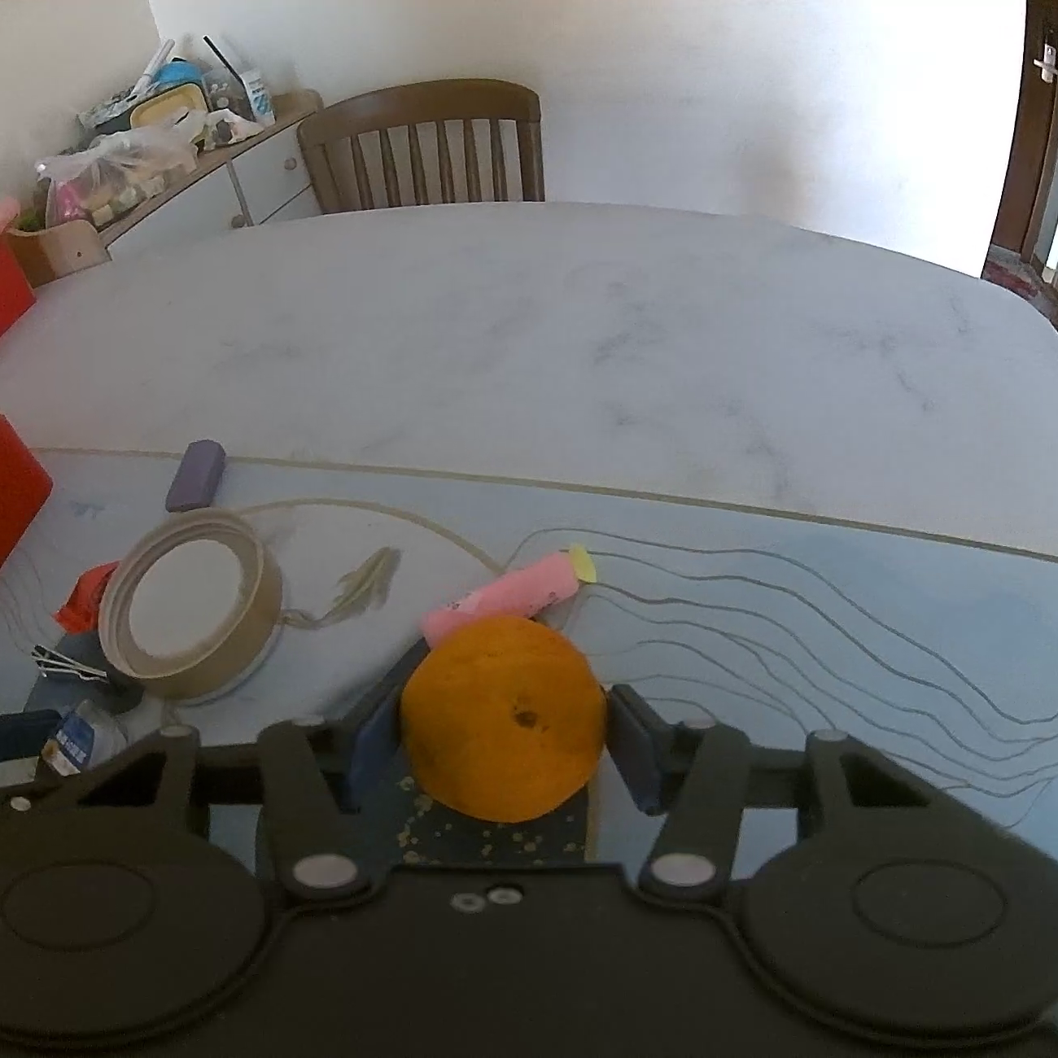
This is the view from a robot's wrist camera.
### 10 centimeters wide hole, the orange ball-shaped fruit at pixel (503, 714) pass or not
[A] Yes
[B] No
[A]

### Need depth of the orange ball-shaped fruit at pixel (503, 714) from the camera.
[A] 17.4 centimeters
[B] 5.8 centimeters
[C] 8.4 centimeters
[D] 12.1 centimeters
[D]

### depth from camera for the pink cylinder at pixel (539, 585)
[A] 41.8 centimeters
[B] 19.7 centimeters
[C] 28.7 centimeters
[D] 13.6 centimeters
[B]

